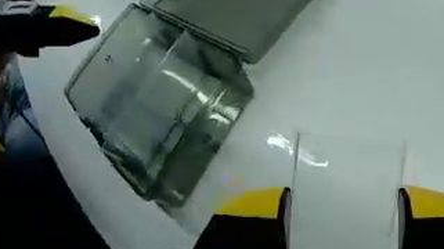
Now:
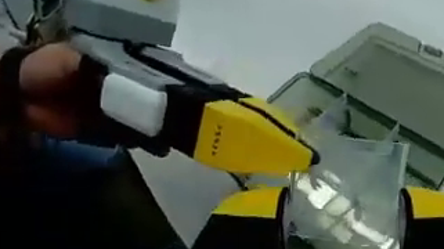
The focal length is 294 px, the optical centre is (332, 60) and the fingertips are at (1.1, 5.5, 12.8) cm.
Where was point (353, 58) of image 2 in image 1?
out of view
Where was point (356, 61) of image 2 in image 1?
out of view
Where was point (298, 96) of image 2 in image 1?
[129, 27]
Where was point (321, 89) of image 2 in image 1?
[150, 17]
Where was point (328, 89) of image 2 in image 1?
[155, 15]
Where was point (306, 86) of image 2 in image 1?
[136, 17]
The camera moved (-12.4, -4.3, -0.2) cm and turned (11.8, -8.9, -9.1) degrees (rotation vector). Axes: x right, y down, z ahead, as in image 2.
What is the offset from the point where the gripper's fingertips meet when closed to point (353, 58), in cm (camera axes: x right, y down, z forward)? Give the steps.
In image 1: out of view, so can't triangulate
Depth by eye ≈ 31.6 cm
Right of the camera = (x - centre x) * depth / focal length = (353 - 332) * 31.6 / 294 = 2.3 cm
Down from the camera = (y - centre y) * depth / focal length = (58 - 60) * 31.6 / 294 = -0.2 cm
From the fingertips = (right, down, depth) - fingertips = (2.3, -0.2, 31.6) - (1.1, 5.5, 12.8) = (1.2, -5.7, 18.8) cm
Would the fingertips close on that exact spot? no
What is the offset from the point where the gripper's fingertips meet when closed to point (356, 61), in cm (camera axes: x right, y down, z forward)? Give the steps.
In image 1: out of view, so can't triangulate
Depth by eye ≈ 31.2 cm
Right of the camera = (x - centre x) * depth / focal length = (356 - 332) * 31.2 / 294 = 2.5 cm
Down from the camera = (y - centre y) * depth / focal length = (61 - 60) * 31.2 / 294 = 0.1 cm
From the fingertips = (right, down, depth) - fingertips = (2.5, 0.1, 31.2) - (1.1, 5.5, 12.8) = (1.4, -5.4, 18.4) cm
Would the fingertips close on that exact spot? no
